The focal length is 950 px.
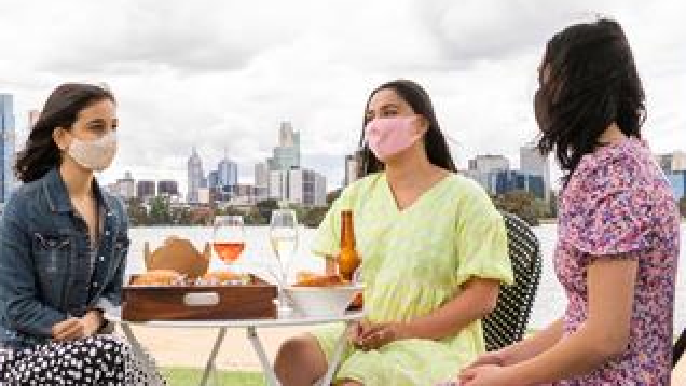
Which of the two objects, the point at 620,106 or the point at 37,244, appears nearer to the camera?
the point at 620,106

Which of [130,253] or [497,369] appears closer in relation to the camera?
[497,369]

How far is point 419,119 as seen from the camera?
354cm

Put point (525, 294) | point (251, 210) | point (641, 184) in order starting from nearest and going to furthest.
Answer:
point (641, 184)
point (251, 210)
point (525, 294)

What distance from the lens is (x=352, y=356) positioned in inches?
125

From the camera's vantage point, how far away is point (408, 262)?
3.39m

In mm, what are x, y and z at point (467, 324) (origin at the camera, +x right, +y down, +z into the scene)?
(430, 461, 3346)

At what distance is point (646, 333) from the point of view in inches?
97.2

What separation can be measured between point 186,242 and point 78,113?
2.39ft

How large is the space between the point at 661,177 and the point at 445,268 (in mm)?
1060

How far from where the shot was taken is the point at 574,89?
253cm

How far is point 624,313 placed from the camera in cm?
235

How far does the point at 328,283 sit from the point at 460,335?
2.13 ft

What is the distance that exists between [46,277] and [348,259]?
1094mm

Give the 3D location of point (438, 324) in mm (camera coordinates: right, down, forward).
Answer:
(327, 454, 3289)

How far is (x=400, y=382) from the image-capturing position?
3.04 meters

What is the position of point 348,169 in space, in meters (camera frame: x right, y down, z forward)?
(0.02, -0.10, 3.95)

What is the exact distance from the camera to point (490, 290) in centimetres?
336

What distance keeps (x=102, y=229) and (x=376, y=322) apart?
1.10 metres

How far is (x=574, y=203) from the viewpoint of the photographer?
2.45m

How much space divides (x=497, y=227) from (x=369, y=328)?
587 mm

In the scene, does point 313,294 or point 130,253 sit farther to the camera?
point 130,253

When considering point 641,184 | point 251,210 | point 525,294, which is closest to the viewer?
point 641,184
